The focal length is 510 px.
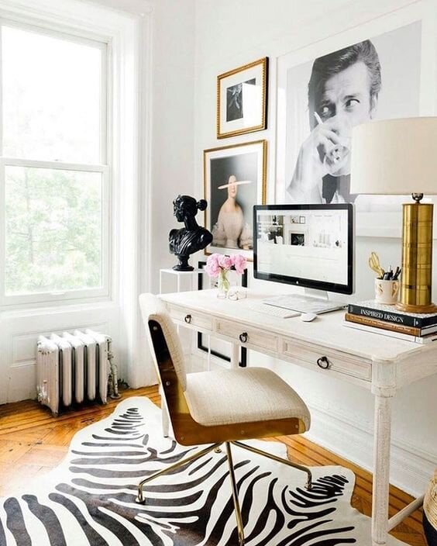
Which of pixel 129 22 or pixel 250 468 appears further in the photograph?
pixel 129 22

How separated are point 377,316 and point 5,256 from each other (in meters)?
2.42

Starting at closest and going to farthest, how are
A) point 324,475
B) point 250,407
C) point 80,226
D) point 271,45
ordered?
point 250,407, point 324,475, point 271,45, point 80,226

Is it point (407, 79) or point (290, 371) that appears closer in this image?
point (407, 79)

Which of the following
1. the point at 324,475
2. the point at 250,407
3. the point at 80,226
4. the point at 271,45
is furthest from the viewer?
the point at 80,226

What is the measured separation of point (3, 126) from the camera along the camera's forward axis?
3.23 metres

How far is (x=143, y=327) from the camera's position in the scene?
11.6ft

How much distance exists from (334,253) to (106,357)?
5.66 feet

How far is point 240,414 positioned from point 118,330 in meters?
1.98

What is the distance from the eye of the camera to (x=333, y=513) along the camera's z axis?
2.07 meters

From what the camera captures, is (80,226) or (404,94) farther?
(80,226)

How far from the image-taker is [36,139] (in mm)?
3355

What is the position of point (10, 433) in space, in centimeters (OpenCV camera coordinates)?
(-115, 89, 282)

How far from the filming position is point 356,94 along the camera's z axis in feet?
7.91

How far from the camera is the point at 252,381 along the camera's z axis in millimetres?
2201

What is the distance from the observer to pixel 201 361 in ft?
12.1

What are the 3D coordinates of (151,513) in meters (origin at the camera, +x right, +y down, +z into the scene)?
(-0.27, 0.97, 2.06)

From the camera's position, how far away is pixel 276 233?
257 cm

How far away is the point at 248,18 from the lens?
3086 millimetres

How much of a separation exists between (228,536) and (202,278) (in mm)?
1948

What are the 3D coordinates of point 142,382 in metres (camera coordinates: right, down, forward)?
(-0.53, 0.77, 3.57)

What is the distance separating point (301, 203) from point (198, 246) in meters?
0.77

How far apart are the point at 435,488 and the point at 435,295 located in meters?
0.83
